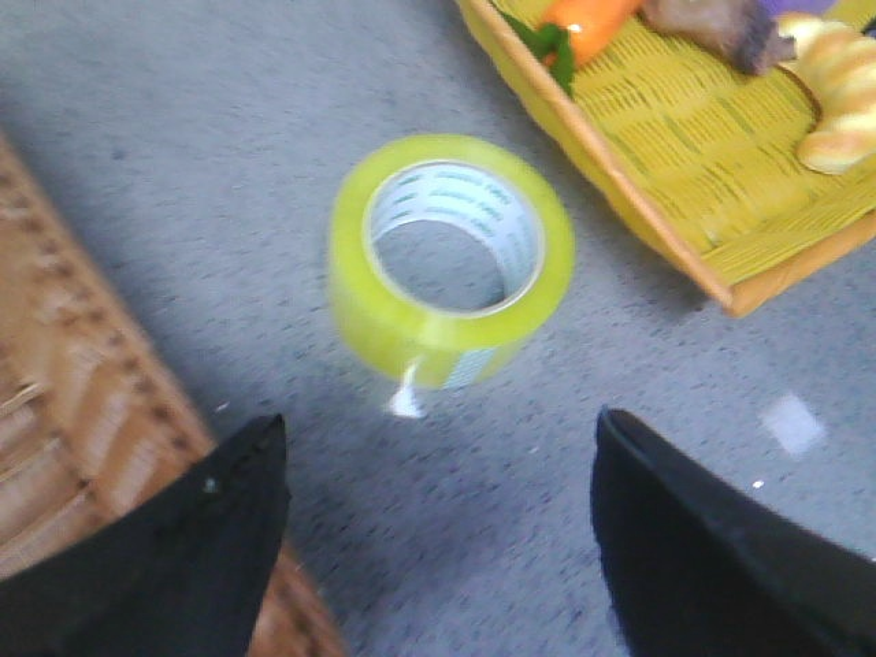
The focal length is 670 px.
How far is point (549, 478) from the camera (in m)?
0.30
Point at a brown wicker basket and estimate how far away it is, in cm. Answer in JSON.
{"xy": [99, 424], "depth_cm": 23.4}
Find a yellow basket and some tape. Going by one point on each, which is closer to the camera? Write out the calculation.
Yellow basket: at (686, 143), depth ≈ 40.1 cm
Tape: at (457, 181), depth ≈ 32.2 cm
Depths: 32.2 < 40.1
Closer: tape
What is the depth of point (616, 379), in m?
0.33
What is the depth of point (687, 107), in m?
0.41
